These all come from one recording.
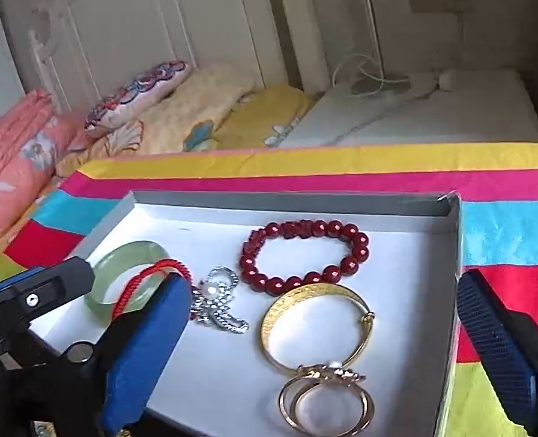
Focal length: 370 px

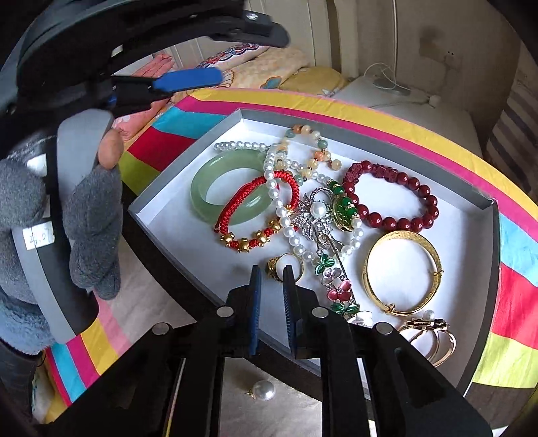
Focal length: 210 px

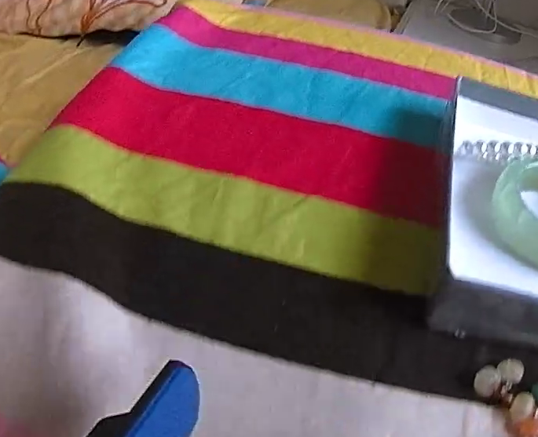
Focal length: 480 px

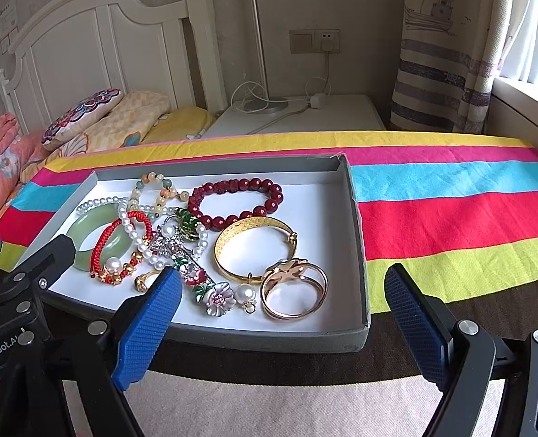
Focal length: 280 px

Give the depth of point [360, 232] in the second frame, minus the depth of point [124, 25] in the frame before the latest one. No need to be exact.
-58 centimeters
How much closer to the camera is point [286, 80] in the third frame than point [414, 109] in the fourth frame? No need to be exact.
29 centimeters
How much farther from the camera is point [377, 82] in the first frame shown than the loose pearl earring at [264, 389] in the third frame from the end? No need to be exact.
77 centimeters
